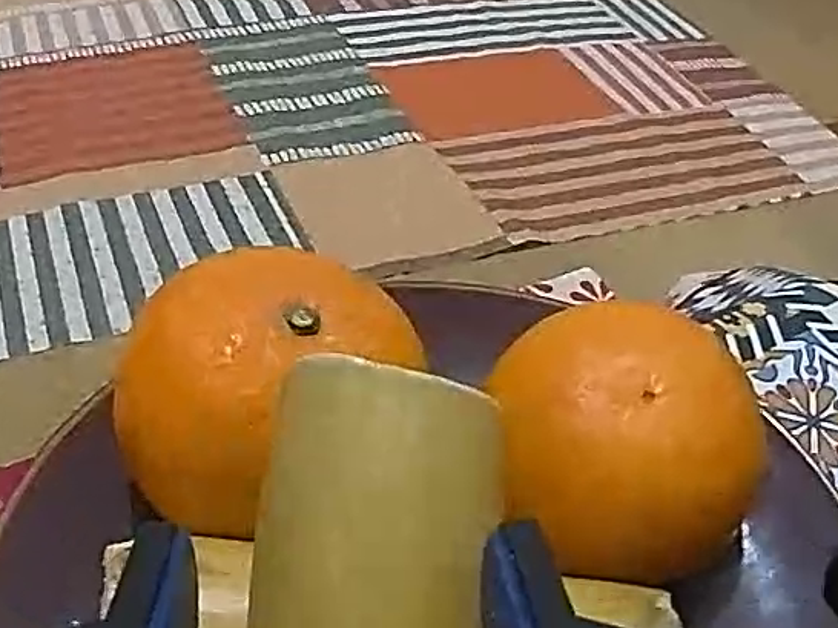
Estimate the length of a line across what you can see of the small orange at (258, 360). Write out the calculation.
Real size ≈ 6.2 cm
Opposite edges: (134, 481), (350, 272)
Size in the image = √((350 - 134)² + (481 - 272)²) = 301 px
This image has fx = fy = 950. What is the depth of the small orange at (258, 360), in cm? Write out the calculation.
Distance = focal length · real size / size in the image = 950 · 6.2 / 301 = 19.6 cm
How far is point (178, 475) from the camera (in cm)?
17.7
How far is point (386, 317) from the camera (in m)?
0.198
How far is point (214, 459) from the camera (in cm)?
17.3
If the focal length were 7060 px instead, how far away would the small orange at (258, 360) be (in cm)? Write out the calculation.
Distance = focal length · real size / size in the image = 7060 · 6.2 / 301 = 145.4 cm
